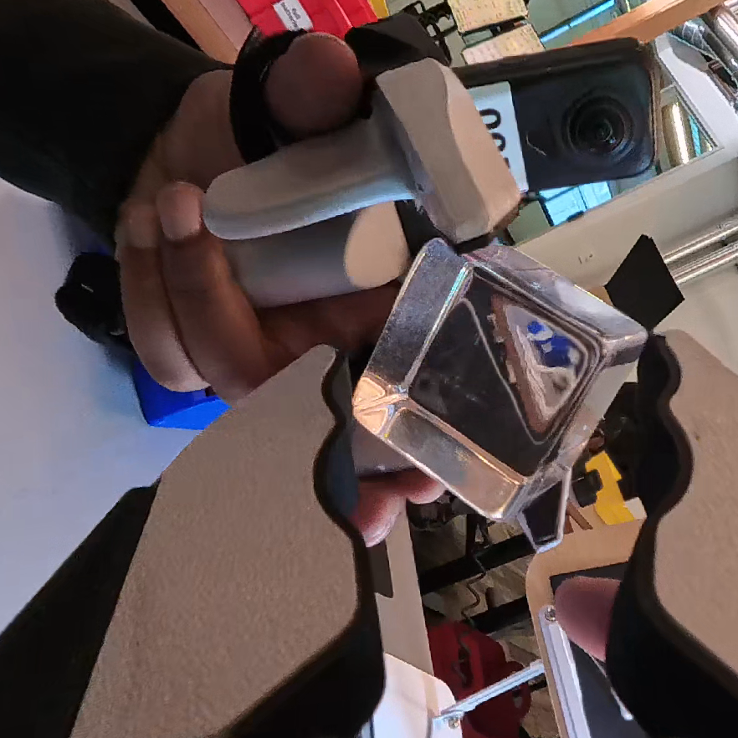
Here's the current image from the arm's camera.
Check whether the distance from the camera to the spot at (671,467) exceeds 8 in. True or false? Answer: false
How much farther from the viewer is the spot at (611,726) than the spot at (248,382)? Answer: 10.8 in
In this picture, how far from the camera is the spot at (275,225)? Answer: 5.4 in
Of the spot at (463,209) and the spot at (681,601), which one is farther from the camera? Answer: the spot at (463,209)
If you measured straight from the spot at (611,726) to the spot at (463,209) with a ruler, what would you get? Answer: 19.6 in
